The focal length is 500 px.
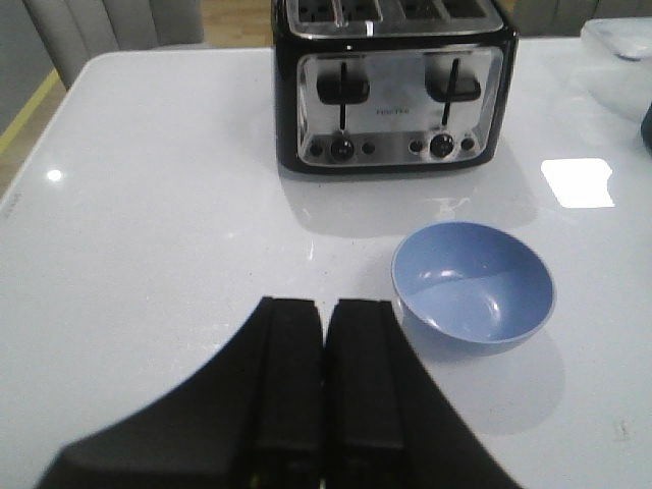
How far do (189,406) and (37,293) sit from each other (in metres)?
0.486

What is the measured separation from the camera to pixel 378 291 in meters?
0.483

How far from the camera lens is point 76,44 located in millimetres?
1324

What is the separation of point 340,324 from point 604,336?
1.388 feet

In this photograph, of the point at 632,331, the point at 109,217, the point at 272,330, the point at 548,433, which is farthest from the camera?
the point at 109,217

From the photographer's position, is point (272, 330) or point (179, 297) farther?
point (179, 297)

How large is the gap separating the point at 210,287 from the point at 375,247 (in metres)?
0.173

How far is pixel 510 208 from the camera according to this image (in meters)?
0.566

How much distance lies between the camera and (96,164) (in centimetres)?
63.0

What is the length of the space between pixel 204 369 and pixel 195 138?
24.49 inches

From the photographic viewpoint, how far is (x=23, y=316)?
1.526 ft

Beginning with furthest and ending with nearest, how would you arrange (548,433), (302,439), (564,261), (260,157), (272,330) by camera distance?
(260,157) > (564,261) > (548,433) > (272,330) > (302,439)

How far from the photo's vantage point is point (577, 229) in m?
0.540

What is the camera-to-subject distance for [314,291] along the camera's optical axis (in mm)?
482

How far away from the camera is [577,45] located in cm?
85.6

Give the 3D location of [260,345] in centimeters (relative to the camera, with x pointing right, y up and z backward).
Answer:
(-1.3, -2.3, -9.4)

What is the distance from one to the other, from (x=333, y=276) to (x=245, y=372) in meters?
0.413

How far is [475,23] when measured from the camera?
510mm

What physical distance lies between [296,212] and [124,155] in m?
0.250

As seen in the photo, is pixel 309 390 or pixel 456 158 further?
pixel 456 158

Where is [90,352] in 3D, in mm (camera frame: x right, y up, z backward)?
(-205, -114, -437)

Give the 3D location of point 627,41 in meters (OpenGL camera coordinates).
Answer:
(0.413, 0.248, -0.693)
